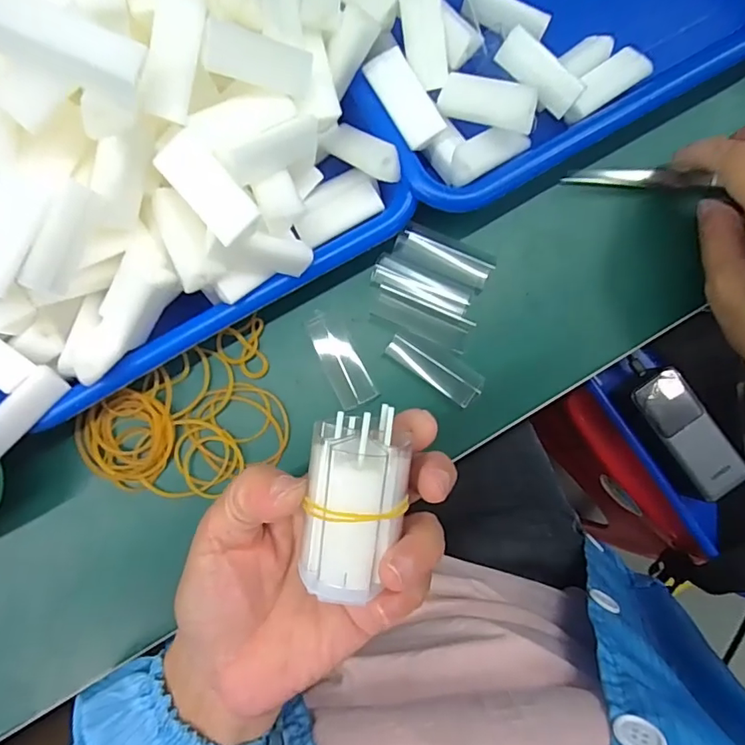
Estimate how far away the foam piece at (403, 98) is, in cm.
24.8
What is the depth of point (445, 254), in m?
0.28
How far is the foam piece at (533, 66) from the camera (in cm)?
25.6
